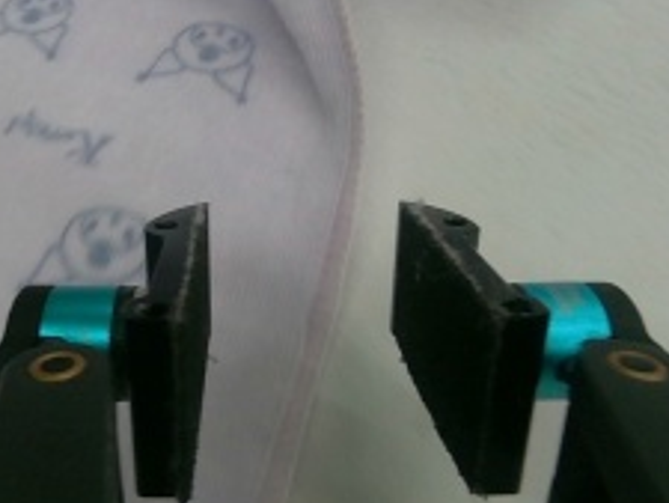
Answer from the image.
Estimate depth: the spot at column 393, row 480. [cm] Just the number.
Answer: 11.5
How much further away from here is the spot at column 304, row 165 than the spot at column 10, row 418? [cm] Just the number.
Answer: 8.8
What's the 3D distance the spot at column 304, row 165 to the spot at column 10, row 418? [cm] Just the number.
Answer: 9.7
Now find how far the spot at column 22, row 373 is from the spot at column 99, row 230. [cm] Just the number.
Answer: 6.9
